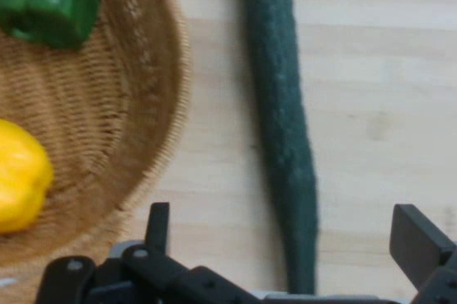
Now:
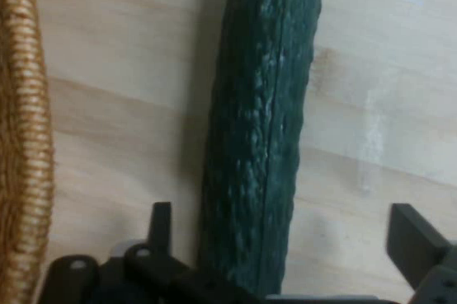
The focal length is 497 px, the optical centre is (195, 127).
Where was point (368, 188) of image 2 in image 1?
[335, 38]
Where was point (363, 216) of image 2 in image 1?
[336, 53]
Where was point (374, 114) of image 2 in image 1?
out of view
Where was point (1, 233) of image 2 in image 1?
[147, 94]
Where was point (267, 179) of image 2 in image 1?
[281, 29]
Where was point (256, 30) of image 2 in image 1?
out of view
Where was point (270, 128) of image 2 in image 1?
[276, 4]
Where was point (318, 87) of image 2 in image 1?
out of view
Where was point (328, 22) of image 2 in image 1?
out of view
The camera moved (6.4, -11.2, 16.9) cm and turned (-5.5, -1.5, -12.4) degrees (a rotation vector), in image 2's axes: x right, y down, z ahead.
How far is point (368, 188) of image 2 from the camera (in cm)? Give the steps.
In image 1: (335, 38)
Lens distortion: small
With the camera's turn undone = (335, 38) rotated by (5.5, 1.5, 12.4) degrees = (373, 22)
Shift in y = 22 - 188 = -166 px
Pixels from centre = 22 - 127 = -105 px
Depth = (focal length × move down - pixels from centre × move ahead) / shift = (497 × (-11.2) - (-105) × 16.9) / (-166) = (-5566.4 - (-1774.5)) / (-166) = -3791.9 / (-166) = 22.8 cm
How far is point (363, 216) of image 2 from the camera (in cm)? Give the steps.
In image 1: (336, 53)
Lens distortion: small
With the camera's turn undone = (336, 53) rotated by (5.5, 1.5, 12.4) degrees = (371, 37)
Shift in y = 37 - 216 = -179 px
Pixels from centre = 37 - 127 = -90 px
Depth = (focal length × move down - pixels from centre × move ahead) / shift = (497 × (-11.2) - (-90) × 16.9) / (-179) = (-5566.4 - (-1521)) / (-179) = -4045.4 / (-179) = 22.6 cm
